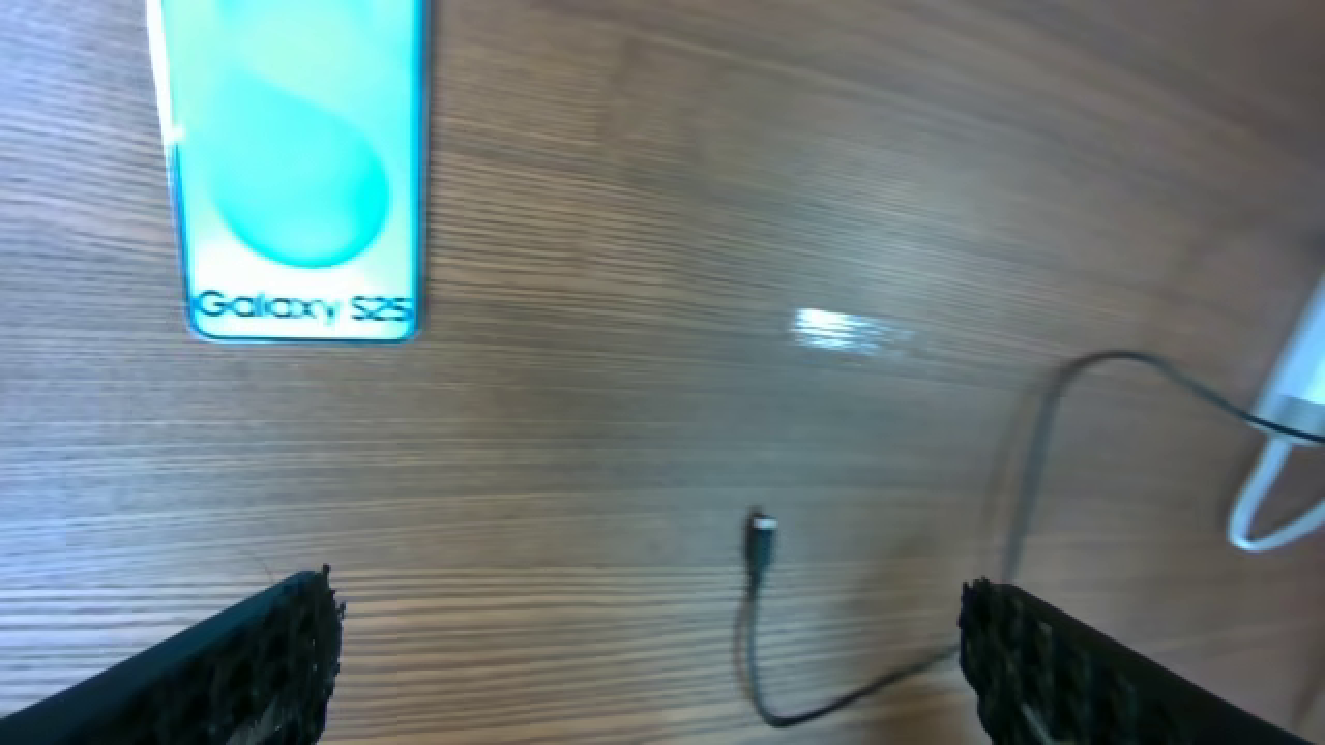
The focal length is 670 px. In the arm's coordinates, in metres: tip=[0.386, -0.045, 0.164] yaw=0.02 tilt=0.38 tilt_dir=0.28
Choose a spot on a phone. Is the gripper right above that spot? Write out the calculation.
Phone: at (292, 75)
Where the gripper would land: (491, 305)
Offset right in the picture ≈ -0.053 m
Offset up in the picture ≈ 0.077 m
Picture right, in the arm's axes = (cos(yaw), sin(yaw)) = (cos(0.02), sin(0.02)) = (1.000, 0.020)
Picture up, in the arm's axes = (-sin(yaw), cos(yaw)) = (-0.020, 1.000)
Move = offset right × picture right + offset up × picture up = -0.053 × (1.000, 0.020) + 0.077 × (-0.020, 1.000) = (-0.055, 0.076) m
Goal = tip + move = (0.386, -0.045) + (-0.055, 0.076) = (0.331, 0.031) m
Length of the move = √((-0.055)² + 0.076²) = 0.094 m
Lined up (within 0.02 m)? 0.094 ≥ 0.02, so no
